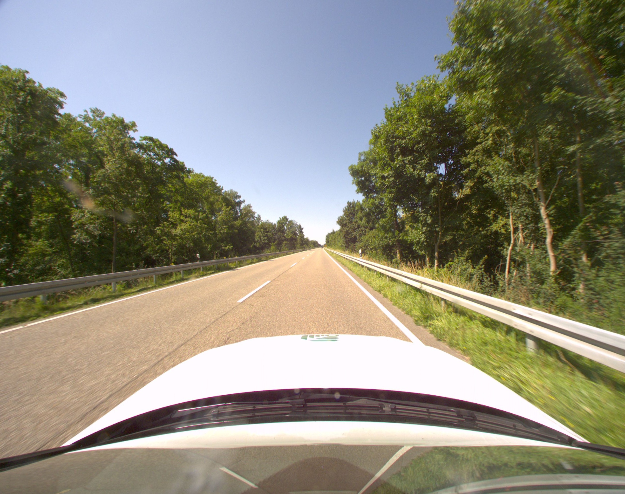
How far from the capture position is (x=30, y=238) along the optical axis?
12.6 metres

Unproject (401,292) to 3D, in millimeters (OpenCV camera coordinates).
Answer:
(2251, 1246, 6236)

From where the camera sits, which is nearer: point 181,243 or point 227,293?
point 227,293

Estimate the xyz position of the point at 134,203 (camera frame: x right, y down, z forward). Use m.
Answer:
(-13.18, -3.02, 16.88)

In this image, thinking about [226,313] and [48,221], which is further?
[48,221]

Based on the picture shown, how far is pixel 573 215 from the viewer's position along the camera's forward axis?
7.11 meters

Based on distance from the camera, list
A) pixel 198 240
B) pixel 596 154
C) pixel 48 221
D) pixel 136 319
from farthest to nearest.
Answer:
pixel 198 240 → pixel 48 221 → pixel 596 154 → pixel 136 319

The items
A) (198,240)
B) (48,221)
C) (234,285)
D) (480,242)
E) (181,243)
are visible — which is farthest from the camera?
(480,242)

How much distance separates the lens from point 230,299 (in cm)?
703

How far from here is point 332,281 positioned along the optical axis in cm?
1027

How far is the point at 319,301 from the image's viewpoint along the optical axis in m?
6.61

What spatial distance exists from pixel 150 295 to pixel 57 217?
14.1m

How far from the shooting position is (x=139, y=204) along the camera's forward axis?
14.6m

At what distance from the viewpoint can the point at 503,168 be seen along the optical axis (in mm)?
6930

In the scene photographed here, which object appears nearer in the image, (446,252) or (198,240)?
(446,252)

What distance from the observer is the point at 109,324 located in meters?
4.88

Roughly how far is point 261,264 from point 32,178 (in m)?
14.8

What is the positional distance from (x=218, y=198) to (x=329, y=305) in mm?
37486

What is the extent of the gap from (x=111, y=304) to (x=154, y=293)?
144 cm

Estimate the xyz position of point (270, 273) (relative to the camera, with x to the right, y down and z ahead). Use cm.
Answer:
(-286, 165, 1427)

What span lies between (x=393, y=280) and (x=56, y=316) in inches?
374

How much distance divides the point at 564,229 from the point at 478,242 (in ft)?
60.2

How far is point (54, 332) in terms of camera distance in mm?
4456
